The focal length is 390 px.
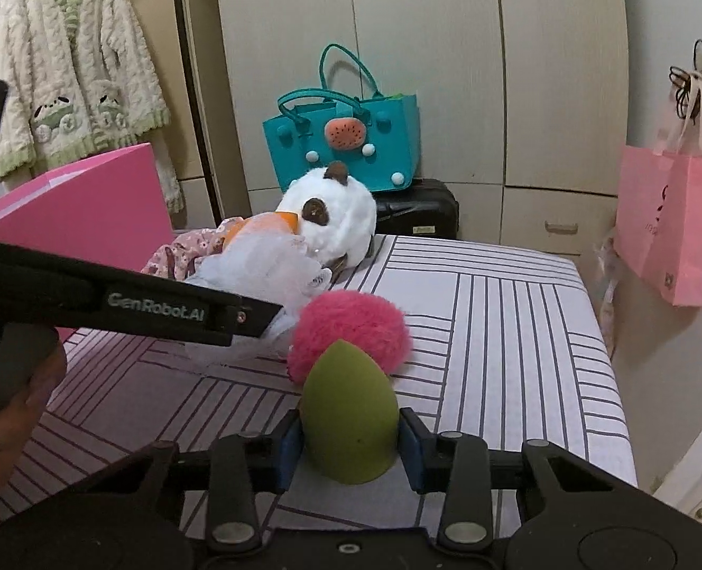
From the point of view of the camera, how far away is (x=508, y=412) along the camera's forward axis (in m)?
0.166

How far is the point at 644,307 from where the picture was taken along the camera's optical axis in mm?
742

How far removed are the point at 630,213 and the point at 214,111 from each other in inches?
45.59

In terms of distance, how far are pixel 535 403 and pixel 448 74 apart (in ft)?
2.953

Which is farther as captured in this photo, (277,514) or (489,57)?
(489,57)

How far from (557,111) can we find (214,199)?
0.879 m

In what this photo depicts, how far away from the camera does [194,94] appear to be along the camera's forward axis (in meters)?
0.761

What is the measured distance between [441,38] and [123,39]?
877mm

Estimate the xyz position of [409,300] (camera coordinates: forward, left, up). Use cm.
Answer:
(25.4, -3.8, -1.0)

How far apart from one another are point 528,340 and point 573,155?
90.3 cm

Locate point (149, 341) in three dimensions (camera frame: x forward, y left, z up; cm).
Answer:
(23.7, 13.4, -3.5)

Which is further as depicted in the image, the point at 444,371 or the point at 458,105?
the point at 458,105

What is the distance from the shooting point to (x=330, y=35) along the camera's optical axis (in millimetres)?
841

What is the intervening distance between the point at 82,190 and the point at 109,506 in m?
0.285

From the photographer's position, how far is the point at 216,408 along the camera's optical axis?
0.182m

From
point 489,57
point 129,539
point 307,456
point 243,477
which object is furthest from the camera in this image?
point 489,57

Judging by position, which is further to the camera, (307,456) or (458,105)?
(458,105)

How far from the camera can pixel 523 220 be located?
99.8 cm

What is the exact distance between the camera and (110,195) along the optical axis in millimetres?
281

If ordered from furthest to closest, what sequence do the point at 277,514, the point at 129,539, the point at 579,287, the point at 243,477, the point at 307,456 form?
1. the point at 579,287
2. the point at 307,456
3. the point at 277,514
4. the point at 243,477
5. the point at 129,539

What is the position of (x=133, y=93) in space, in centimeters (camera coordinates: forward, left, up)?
(92.6, 62.3, 57.9)

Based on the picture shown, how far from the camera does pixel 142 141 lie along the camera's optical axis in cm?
104.2

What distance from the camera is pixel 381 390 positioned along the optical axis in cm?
12.8
